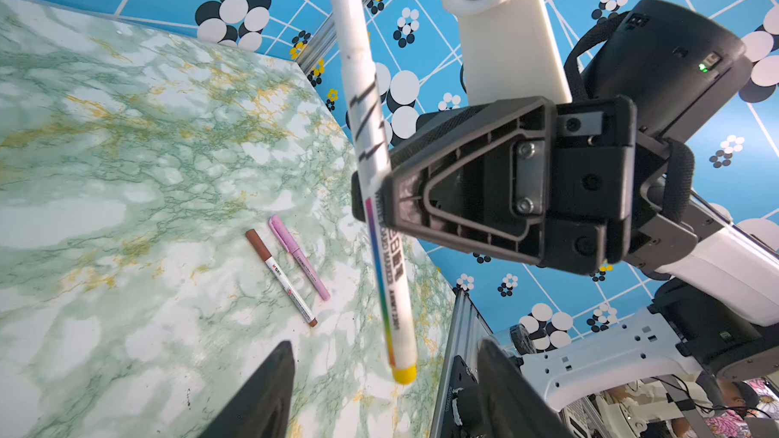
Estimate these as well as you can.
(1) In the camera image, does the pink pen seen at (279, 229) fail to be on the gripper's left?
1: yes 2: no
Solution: 2
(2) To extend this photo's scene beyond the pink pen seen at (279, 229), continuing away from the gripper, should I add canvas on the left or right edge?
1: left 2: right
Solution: 1
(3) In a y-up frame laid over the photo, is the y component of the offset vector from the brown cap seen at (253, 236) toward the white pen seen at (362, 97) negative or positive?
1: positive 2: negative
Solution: 1
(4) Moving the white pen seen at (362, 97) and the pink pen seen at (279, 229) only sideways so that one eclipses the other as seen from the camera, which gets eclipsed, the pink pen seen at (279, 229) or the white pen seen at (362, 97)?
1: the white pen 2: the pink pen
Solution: 2
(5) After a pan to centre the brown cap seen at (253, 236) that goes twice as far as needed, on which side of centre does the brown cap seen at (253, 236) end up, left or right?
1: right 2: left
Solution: 1
